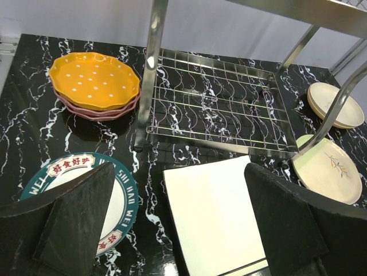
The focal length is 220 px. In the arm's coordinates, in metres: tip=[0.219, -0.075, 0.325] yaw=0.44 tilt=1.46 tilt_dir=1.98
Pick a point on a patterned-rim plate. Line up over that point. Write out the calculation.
Patterned-rim plate: at (123, 192)
Where the gripper would land: (140, 245)
Gap right in the picture ≈ -0.045 m
Gap up in the picture ≈ 0.092 m
Picture right, in the arm's axes = (cos(yaw), sin(yaw)) = (cos(0.44), sin(0.44)) = (0.905, 0.426)
Picture up, in the arm's axes = (-sin(yaw), cos(yaw)) = (-0.426, 0.905)
Move = gap right × picture right + gap up × picture up = -0.045 × (0.905, 0.426) + 0.092 × (-0.426, 0.905) = (-0.080, 0.064) m
Target = tip + move = (0.219, -0.075) + (-0.080, 0.064) = (0.139, -0.011) m
Distance to move = √((-0.080)² + 0.064²) = 0.102 m
Already lined up (within 0.02 m)? 0.102 ≥ 0.02, so no
